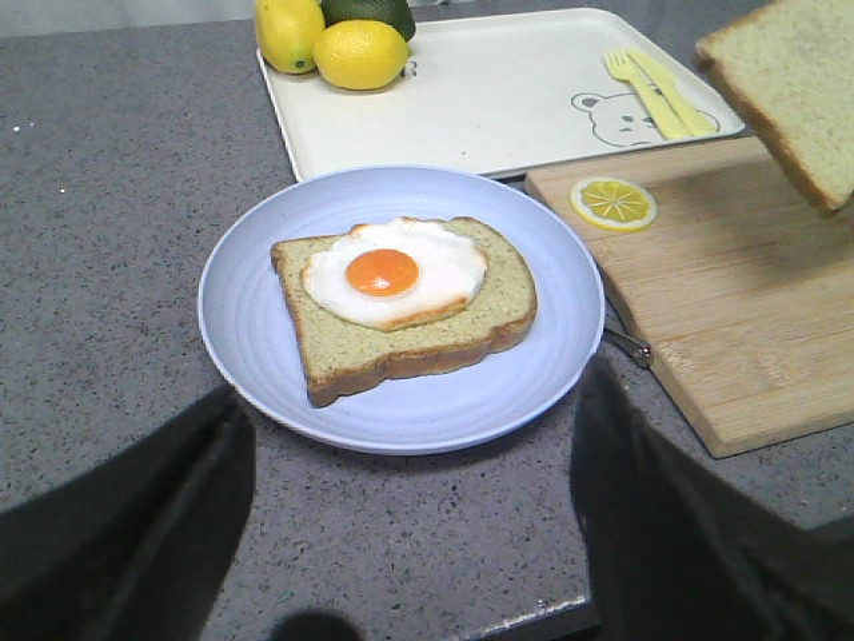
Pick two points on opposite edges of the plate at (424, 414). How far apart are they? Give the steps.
Real span ≈ 21.5 cm
Edge pixels: (198, 310), (603, 310)
Span in the image = 603 - 198 = 405 px
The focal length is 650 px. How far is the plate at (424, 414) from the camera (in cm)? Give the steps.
Distance = focal length × real span / span in the image = 650 × 21.5 / 405 = 34.5 cm
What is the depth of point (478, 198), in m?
0.437
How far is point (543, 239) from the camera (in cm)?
41.2
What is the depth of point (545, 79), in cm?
61.3
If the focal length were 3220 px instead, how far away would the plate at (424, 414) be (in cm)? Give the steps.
Distance = focal length × real span / span in the image = 3220 × 21.5 / 405 = 170.9 cm
